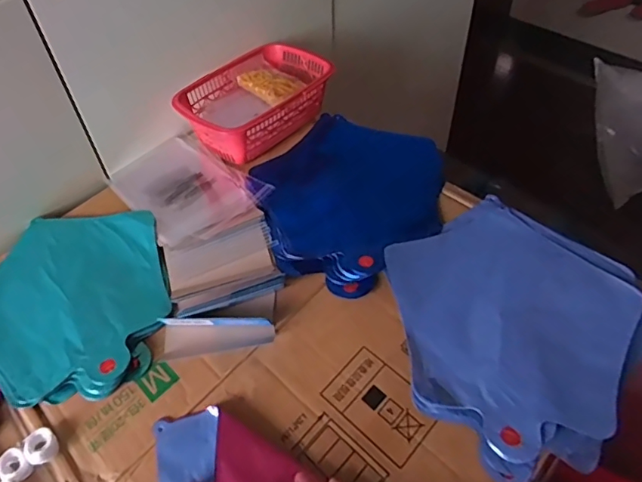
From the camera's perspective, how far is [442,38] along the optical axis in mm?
1379

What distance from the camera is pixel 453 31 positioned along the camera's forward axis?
1357mm

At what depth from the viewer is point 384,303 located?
0.557 m

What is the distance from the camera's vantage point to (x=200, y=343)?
1.732ft

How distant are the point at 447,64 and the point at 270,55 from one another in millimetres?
804

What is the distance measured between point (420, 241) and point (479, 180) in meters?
0.583

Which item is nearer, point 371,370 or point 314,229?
point 371,370

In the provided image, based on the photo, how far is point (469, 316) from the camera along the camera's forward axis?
55.0cm

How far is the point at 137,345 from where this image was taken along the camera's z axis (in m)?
0.532

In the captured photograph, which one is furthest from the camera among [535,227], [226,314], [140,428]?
[535,227]

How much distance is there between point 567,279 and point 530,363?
0.386ft

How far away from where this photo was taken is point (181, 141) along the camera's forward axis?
0.749 m

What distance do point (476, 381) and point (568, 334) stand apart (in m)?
0.112

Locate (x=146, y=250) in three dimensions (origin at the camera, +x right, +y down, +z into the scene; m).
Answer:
(-0.210, 0.010, 0.603)

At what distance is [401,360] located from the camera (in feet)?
1.717

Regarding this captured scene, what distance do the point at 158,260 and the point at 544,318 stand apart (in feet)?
1.367

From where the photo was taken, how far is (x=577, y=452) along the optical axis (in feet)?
1.579

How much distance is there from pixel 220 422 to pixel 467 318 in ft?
0.863

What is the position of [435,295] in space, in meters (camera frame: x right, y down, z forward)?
(0.117, 0.054, 0.559)

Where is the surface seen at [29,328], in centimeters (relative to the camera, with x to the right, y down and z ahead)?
(-31.8, 9.4, 54.3)

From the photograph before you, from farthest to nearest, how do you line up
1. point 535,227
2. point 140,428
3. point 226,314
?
point 535,227 → point 226,314 → point 140,428

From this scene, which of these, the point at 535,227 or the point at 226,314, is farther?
the point at 535,227
